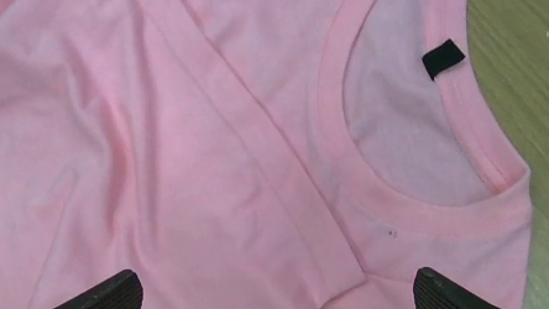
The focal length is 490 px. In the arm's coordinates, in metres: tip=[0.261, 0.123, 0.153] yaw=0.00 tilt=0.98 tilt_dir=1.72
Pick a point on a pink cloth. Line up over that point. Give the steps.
Pink cloth: at (195, 103)
Where the gripper would land: (336, 270)
Offset right in the picture ≈ -0.086 m
Offset up in the picture ≈ 0.105 m
Picture right, in the arm's axes = (cos(yaw), sin(yaw)) = (cos(0.00), sin(0.00)) = (1.000, 0.000)
Picture up, in the arm's axes = (-sin(yaw), cos(yaw)) = (0.000, 1.000)
Move = offset right × picture right + offset up × picture up = -0.086 × (1.000, 0.000) + 0.105 × (0.000, 1.000) = (-0.086, 0.105) m
Target = tip + move = (0.261, 0.123) + (-0.086, 0.105) = (0.175, 0.228) m
Length of the move = √((-0.086)² + 0.105²) = 0.136 m
Lined up to begin with (within 0.02 m)? 0.136 ≥ 0.02, so no
